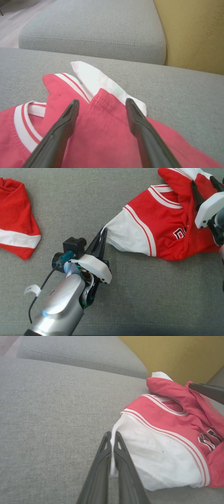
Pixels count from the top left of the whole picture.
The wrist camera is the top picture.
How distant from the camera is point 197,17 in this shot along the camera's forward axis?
1.043ft

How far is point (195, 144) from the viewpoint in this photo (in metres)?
0.133

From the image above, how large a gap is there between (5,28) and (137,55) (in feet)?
5.210

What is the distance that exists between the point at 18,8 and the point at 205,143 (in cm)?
245.5

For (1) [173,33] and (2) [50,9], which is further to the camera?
(2) [50,9]

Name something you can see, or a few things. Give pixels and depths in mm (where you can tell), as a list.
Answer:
- garment [100,130]
- yellow back cushion [208,34]: 298 mm

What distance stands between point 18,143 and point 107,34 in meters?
0.362

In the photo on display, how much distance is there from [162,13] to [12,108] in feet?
2.177

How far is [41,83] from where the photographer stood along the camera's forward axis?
182 millimetres

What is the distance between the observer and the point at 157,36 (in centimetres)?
39.9

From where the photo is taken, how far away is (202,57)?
331 mm

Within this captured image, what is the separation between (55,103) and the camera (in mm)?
133

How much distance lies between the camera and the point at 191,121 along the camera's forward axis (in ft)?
0.505

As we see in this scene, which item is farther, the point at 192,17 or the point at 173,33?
the point at 173,33

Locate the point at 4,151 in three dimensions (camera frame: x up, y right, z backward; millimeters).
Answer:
(-71, -113, -102)

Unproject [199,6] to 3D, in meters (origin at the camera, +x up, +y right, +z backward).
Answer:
(0.195, 0.218, -0.311)

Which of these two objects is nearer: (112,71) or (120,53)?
(112,71)

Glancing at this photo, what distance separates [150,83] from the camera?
199 mm
